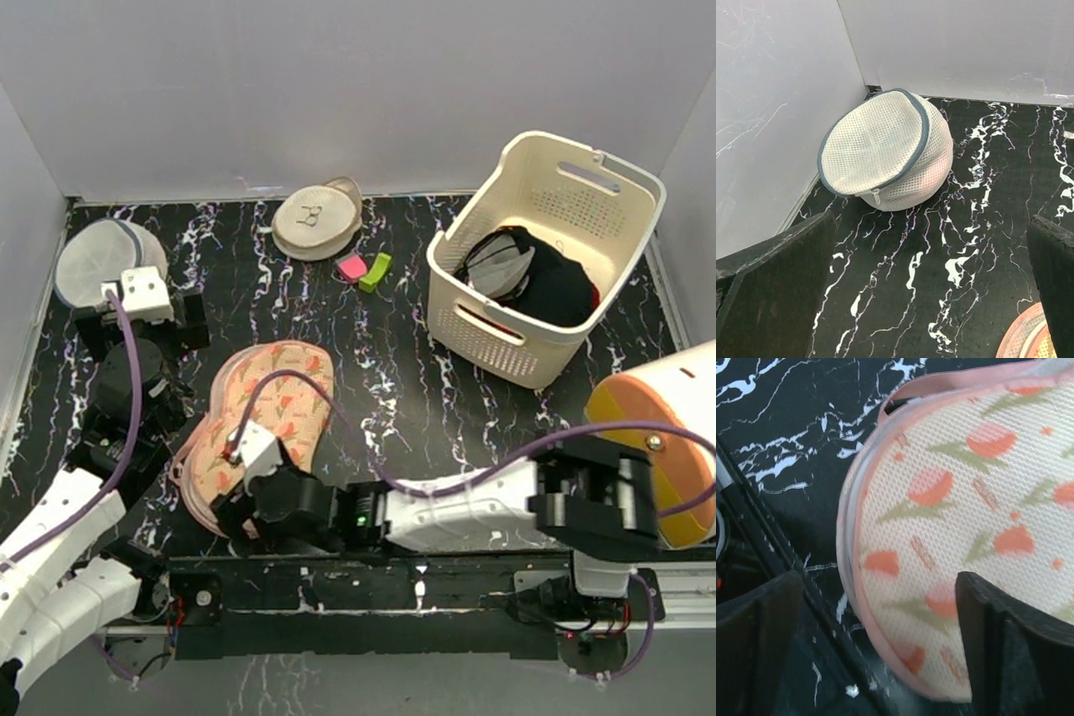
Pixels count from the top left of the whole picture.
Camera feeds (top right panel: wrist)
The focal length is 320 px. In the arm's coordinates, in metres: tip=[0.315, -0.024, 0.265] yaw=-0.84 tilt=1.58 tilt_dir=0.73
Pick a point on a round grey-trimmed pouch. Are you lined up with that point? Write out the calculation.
Round grey-trimmed pouch: pixel (885, 150)
Spot straight below the gripper: (957, 355)
Error right in the image ≈ -0.081 m
Error up in the image ≈ 0.219 m
Image right, in the arm's axes = (cos(yaw), sin(yaw)) = (cos(-0.84), sin(-0.84)) = (0.667, -0.745)
Image up, in the arm's axes = (-sin(yaw), cos(yaw)) = (0.745, 0.667)
Move = error right · image right + error up · image up = -0.081 · (0.667, -0.745) + 0.219 · (0.745, 0.667) = (0.109, 0.206) m
Goal = tip + move = (0.315, -0.024) + (0.109, 0.206) = (0.424, 0.182) m
Length of the move = √(0.109² + 0.206²) = 0.233 m
Lined up (within 0.02 m)? 0.233 ≥ 0.02, so no
